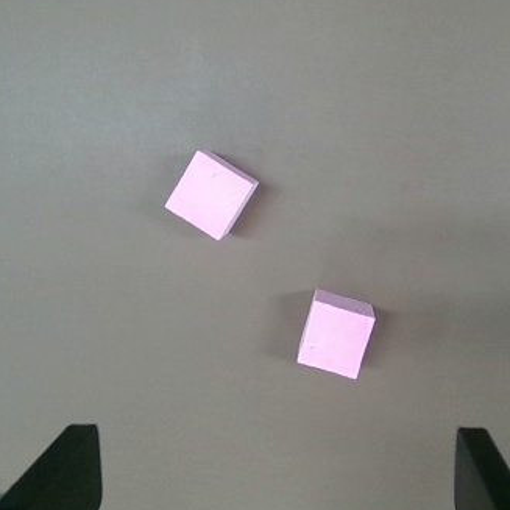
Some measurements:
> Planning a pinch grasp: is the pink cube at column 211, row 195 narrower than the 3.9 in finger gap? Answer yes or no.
yes
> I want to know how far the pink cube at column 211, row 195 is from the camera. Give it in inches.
about 22.2 in
